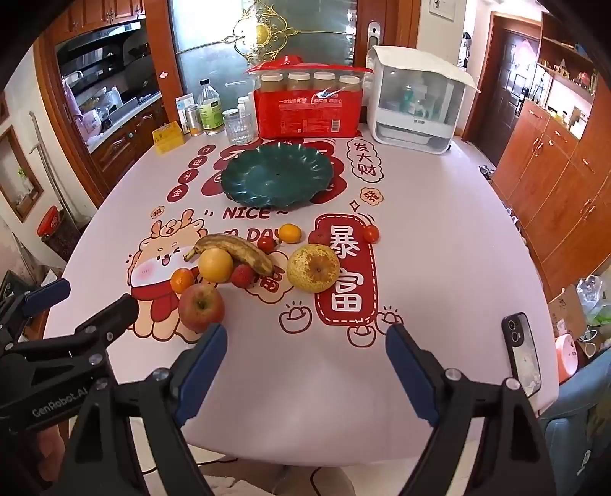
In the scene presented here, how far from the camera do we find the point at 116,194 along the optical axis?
1.686 feet

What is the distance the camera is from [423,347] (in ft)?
0.911

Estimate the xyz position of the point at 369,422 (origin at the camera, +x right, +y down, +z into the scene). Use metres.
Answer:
(0.080, 0.214, 0.222)

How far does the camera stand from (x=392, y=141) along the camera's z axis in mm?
604

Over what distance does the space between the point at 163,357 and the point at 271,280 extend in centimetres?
20.5

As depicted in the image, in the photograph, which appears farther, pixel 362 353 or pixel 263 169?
pixel 263 169

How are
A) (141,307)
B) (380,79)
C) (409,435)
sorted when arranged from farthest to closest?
(380,79) > (141,307) > (409,435)

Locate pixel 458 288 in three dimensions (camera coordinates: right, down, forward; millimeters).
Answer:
(261, 66, 332)

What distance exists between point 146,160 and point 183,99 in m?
0.255

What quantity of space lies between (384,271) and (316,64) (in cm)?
54.6

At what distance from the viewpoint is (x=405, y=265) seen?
362mm

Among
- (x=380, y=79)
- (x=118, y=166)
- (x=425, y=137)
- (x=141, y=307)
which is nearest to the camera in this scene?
(x=141, y=307)

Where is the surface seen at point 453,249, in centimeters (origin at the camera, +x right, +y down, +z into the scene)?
(28.2, 0.0, 38.1)

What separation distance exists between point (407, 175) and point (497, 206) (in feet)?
0.932

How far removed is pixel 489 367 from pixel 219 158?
750mm

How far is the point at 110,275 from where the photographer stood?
0.349 meters

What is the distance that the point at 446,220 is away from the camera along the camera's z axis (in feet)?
1.406

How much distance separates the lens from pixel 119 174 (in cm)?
118.1

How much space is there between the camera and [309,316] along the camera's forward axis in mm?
311

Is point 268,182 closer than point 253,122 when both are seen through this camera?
Yes

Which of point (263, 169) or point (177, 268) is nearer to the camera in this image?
point (177, 268)

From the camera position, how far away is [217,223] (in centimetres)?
41.9

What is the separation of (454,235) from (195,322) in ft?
1.567
